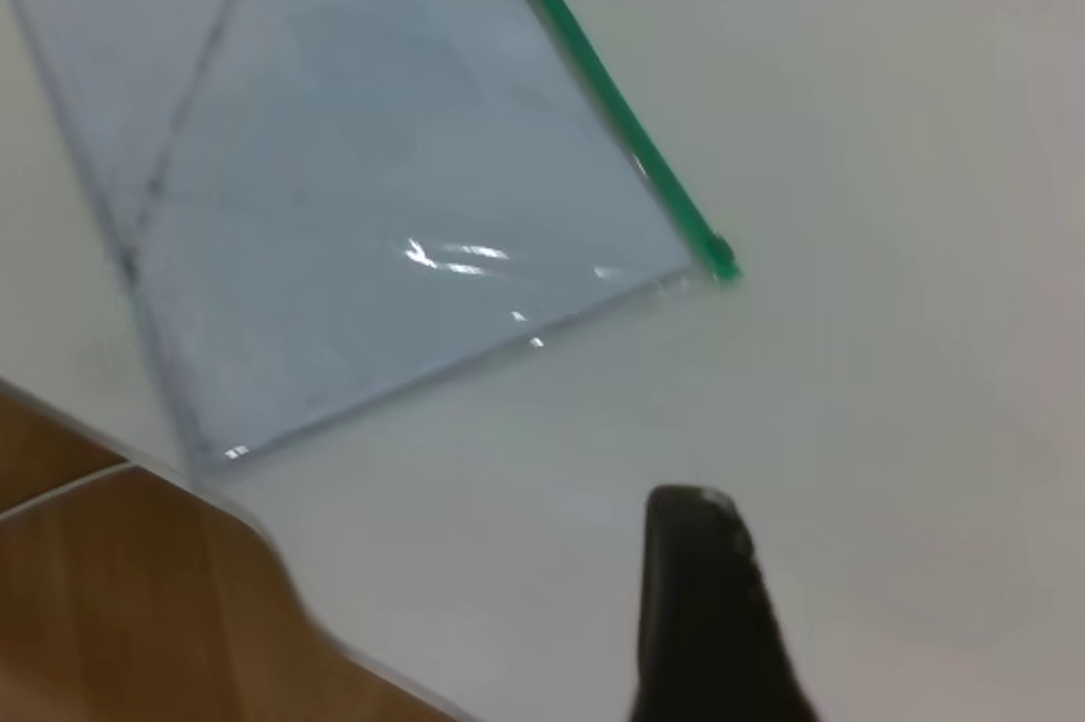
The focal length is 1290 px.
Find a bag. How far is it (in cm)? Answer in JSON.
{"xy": [338, 109], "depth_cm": 57.7}
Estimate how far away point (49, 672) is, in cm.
125.7
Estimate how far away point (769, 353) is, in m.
0.521
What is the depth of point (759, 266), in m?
0.541
